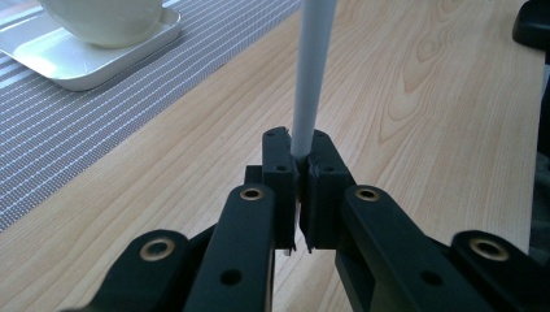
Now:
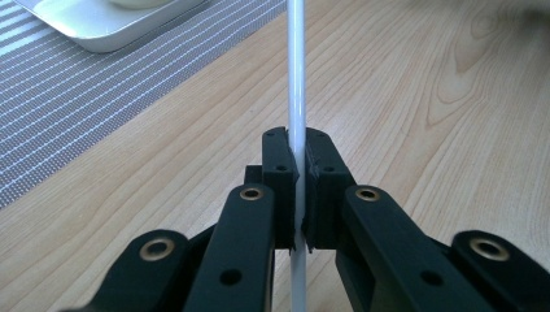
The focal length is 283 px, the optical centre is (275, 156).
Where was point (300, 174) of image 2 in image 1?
moved
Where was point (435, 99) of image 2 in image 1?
[386, 117]
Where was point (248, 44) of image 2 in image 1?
[218, 76]
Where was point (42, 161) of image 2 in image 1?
[23, 197]
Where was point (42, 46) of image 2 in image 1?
[22, 87]
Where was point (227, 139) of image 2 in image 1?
[200, 165]
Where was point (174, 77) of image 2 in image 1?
[149, 110]
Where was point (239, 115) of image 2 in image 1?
[210, 141]
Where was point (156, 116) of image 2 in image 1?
[133, 147]
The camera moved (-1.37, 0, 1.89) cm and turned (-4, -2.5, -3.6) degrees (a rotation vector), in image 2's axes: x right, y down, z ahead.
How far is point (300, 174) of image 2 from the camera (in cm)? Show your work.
Same point in image 1: it moved, so can't triangulate
Estimated depth: about 9.5 cm
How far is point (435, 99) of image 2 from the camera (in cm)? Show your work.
Same point in image 1: (386, 117)
Lens distortion: small
Without the rotation = (386, 117) rotated by (4, 2.5, 3.6) degrees = (405, 103)
Shift in x = 405 - 435 = -30 px
Pixels from centre = 405 - 275 = 130 px
Depth = (focal length * move right - pixels from centre * move ahead) / shift = (283 * (-1.37) - 130 * 1.89) / (-30) = (-387.71 - 245.7) / (-30) = -633.41 / (-30) = 21.1 cm
